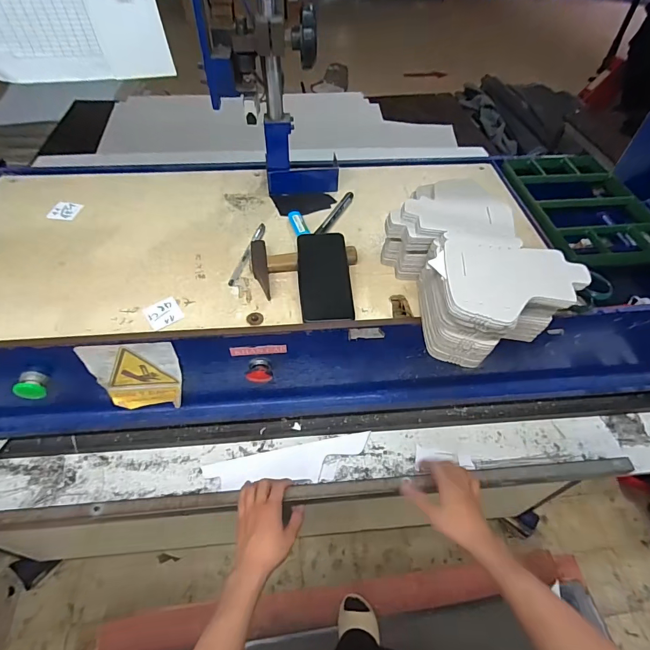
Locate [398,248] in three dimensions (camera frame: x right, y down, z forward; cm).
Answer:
(11.2, -11.7, 60.5)

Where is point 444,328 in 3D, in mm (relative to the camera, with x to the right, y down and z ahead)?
(148, 4, 488)

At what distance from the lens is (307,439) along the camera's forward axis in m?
0.73

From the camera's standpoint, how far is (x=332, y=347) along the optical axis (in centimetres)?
58.0

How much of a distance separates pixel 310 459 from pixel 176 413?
0.807 ft

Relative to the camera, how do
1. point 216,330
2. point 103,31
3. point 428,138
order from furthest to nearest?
point 428,138 > point 103,31 > point 216,330

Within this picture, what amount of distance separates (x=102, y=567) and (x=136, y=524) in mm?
160

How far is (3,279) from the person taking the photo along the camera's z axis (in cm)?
60.1

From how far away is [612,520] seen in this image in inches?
62.48

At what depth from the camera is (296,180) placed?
748 mm

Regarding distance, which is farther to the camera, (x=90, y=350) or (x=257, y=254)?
(x=257, y=254)

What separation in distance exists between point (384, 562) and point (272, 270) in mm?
1376

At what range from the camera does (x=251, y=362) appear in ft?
1.95

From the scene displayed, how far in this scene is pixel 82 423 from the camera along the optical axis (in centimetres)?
67.6

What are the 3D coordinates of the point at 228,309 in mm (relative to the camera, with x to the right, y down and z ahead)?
(-141, -22, 579)

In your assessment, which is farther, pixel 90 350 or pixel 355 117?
pixel 355 117

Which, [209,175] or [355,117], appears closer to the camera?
[209,175]

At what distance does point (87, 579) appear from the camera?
54.81 inches

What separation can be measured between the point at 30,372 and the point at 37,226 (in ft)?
0.89

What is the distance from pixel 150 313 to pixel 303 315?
22.1cm

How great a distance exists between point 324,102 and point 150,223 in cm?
136.2

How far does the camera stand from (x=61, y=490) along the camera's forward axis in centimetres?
66.7

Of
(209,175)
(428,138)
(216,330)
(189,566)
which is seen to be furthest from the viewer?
(428,138)
